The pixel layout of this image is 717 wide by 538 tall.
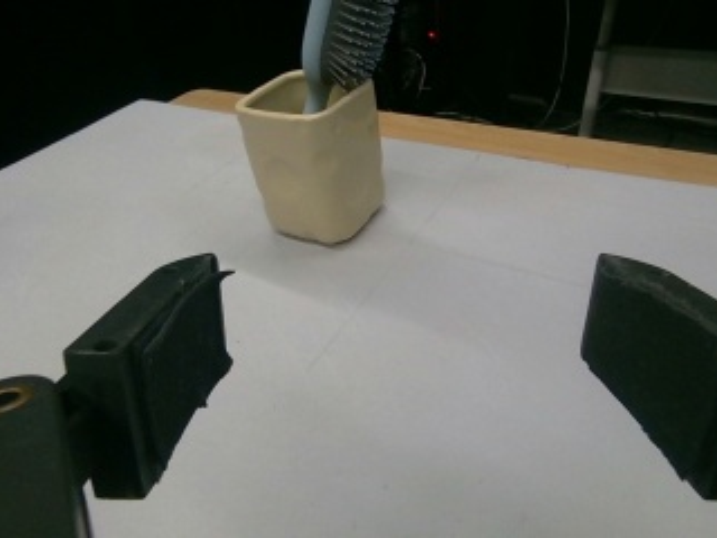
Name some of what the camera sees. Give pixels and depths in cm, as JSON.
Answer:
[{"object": "cup", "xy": [319, 158], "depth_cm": 32.4}, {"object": "brush", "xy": [346, 36], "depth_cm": 30.4}]

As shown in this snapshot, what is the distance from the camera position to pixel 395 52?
1964mm

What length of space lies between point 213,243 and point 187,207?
0.073 metres

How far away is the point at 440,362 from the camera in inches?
11.16

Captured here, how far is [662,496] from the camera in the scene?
0.691 feet

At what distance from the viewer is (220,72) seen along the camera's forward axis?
1.598 m

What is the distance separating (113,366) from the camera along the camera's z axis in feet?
0.214

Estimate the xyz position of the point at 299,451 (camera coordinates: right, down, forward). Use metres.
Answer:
(-0.031, 0.094, 0.252)

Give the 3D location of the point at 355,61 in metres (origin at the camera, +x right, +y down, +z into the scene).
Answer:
(-0.002, -0.135, 0.317)

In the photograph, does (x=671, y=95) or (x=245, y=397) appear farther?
(x=671, y=95)

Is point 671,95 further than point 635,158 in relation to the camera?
Yes

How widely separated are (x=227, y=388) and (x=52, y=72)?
1218 millimetres

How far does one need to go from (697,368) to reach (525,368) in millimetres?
209

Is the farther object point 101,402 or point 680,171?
point 680,171

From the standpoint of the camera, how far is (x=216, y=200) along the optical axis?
1.502ft

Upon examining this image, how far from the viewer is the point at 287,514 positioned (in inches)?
8.99

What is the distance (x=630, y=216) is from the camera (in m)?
0.361

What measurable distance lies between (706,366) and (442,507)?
7.03 inches
